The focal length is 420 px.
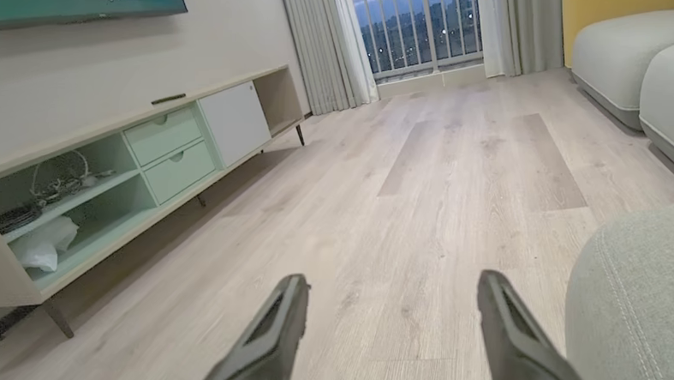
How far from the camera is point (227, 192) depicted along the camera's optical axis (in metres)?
2.284

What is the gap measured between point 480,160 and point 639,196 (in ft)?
2.231

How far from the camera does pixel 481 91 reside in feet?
9.913

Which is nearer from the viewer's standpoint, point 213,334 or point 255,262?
point 213,334

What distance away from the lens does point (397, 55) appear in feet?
12.519

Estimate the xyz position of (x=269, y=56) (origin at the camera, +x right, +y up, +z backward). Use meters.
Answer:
(-0.482, 0.970, -3.260)

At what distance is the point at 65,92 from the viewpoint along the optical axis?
1731 millimetres

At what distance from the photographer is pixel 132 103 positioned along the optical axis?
2023 millimetres

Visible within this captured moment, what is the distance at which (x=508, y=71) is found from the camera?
339.4 cm

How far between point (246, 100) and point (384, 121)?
42.18 inches

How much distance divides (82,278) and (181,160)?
1.874ft

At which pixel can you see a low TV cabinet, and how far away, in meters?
(99, 183), 1.459 meters

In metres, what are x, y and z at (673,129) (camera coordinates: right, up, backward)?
(0.976, 0.181, -1.136)

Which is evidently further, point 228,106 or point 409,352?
point 228,106

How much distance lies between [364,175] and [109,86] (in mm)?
1131

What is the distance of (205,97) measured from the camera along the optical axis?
6.272ft

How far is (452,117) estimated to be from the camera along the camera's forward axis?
2.550 metres

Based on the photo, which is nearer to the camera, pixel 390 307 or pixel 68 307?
pixel 390 307
